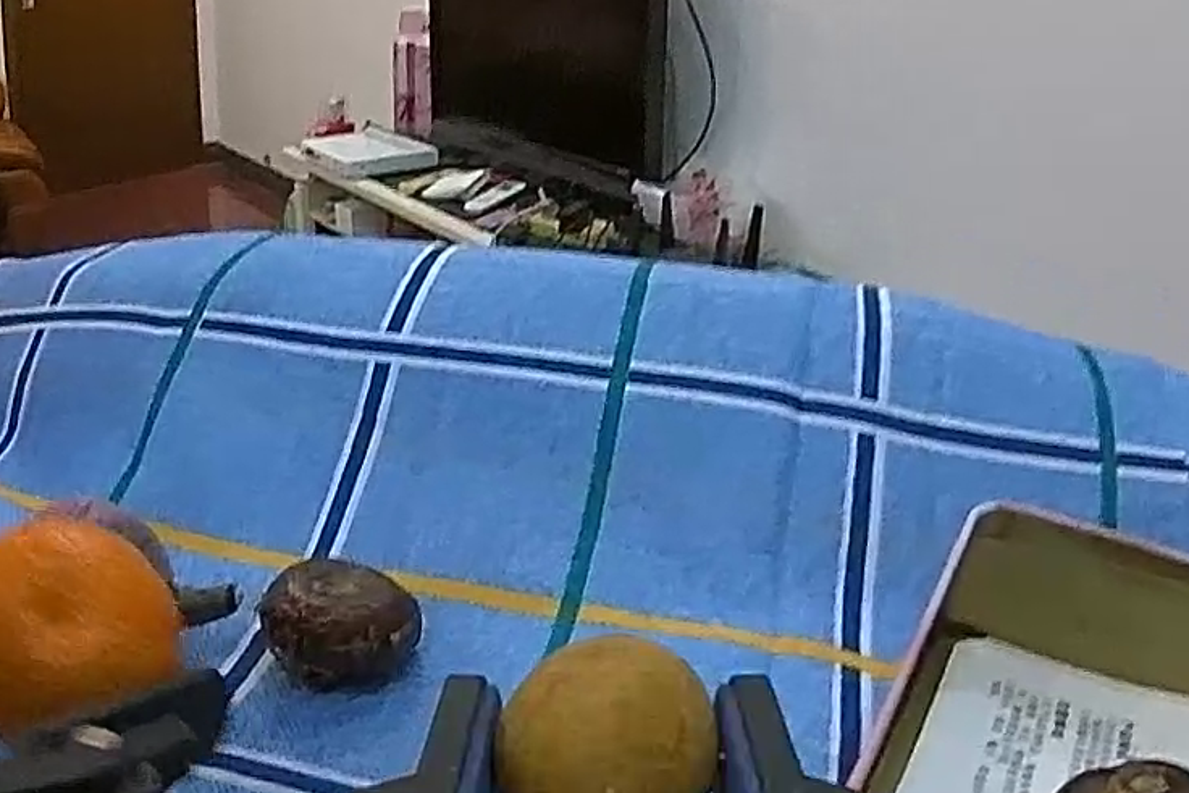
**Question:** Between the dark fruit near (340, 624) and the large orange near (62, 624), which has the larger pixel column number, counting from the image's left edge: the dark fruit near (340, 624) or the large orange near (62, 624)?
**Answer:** the dark fruit

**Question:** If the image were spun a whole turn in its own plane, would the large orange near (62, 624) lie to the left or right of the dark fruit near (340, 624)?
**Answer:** left

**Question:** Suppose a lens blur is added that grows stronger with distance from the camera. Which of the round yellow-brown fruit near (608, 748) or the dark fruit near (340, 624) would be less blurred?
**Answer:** the round yellow-brown fruit

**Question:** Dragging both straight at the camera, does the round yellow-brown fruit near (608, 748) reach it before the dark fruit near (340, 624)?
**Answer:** yes

